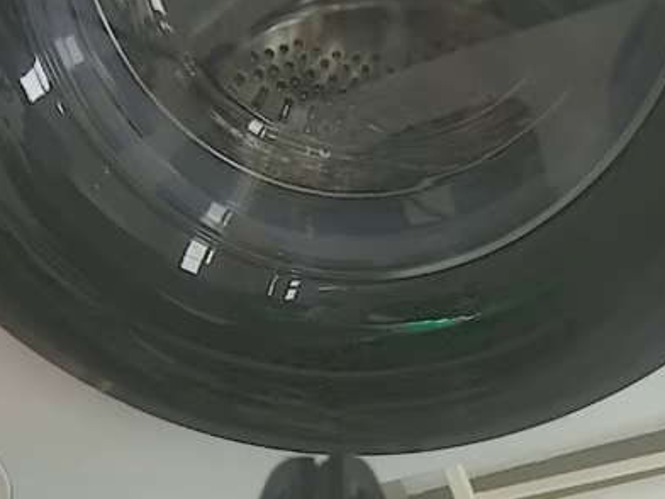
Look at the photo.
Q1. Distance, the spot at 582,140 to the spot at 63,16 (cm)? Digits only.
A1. 25.7

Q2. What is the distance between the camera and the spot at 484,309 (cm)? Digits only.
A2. 41.9

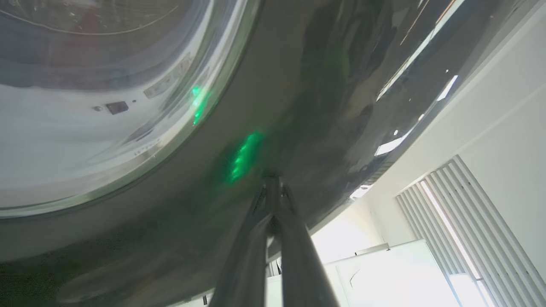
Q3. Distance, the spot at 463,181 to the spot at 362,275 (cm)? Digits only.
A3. 130.9

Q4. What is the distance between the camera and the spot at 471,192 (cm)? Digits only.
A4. 168.4

